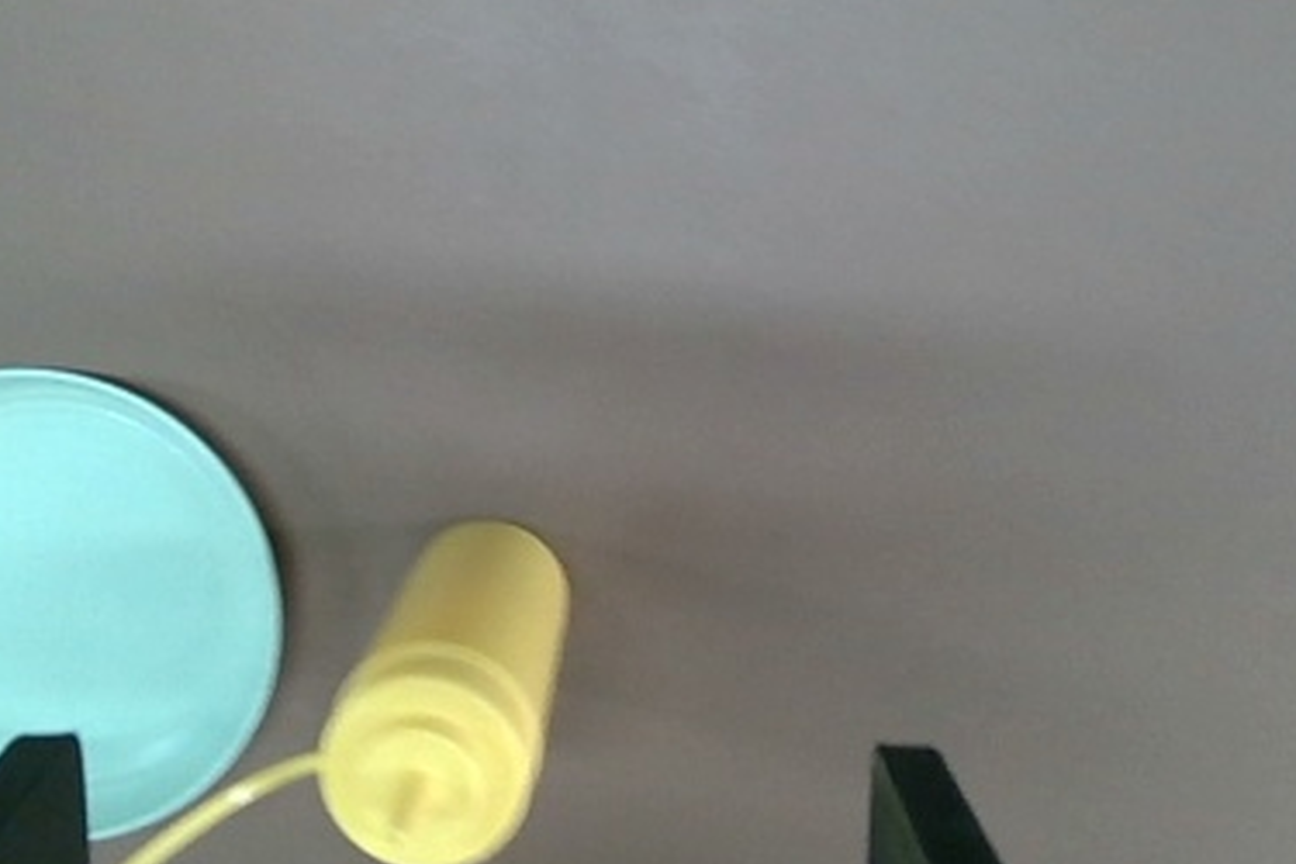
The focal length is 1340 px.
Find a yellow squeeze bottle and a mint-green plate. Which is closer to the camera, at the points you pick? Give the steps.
Yellow squeeze bottle: pixel (437, 734), depth: about 38.1 cm
Mint-green plate: pixel (36, 554), depth: about 55.4 cm
Depths: 38.1 < 55.4
Closer: yellow squeeze bottle
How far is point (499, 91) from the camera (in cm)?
53.3
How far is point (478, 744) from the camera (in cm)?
38.5
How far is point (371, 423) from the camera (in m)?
0.549
